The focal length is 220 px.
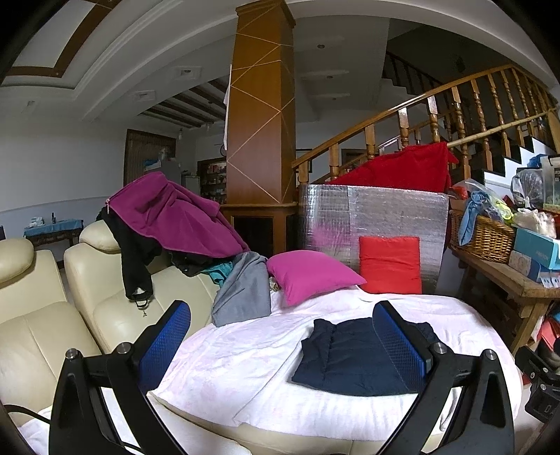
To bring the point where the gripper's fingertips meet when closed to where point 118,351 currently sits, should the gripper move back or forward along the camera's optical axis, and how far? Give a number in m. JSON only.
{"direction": "back", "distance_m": 0.066}

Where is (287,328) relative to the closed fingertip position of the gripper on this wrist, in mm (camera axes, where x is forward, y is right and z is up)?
(657, 33, -309)

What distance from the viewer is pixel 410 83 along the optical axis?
2.656 metres

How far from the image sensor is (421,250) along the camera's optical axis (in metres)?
1.179

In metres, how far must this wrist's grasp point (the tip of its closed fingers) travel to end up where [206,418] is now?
0.516

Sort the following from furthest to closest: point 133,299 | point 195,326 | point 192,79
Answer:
point 192,79 > point 195,326 > point 133,299

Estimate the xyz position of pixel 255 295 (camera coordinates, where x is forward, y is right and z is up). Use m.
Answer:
(0.928, -0.106, -0.247)

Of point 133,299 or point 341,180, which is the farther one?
point 341,180

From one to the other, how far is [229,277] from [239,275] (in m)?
0.063

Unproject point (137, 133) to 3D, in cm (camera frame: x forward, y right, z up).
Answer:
(350.3, -307.8, 231.5)

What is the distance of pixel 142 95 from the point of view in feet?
7.754

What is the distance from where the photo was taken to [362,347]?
0.543 metres

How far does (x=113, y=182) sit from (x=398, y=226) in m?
4.636

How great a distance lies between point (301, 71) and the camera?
261.7 centimetres

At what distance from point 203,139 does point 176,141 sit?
0.764 meters

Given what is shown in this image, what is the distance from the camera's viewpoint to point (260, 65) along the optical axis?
1092mm

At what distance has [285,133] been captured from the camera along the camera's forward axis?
4.035 ft

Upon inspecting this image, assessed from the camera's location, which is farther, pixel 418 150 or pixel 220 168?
pixel 220 168

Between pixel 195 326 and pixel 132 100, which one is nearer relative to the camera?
pixel 195 326

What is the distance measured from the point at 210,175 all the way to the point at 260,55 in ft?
14.614

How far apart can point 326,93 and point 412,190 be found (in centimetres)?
332.3

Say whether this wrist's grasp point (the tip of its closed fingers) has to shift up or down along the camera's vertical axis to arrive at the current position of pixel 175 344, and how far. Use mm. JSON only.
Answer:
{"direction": "down", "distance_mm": 21}

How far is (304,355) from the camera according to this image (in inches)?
21.35

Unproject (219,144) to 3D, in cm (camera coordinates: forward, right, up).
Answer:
(496.9, -152.4, 242.4)

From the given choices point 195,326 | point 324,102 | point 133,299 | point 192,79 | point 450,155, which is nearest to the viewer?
point 133,299

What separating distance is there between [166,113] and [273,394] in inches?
196.90

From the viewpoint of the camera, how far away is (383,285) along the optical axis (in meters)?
1.080
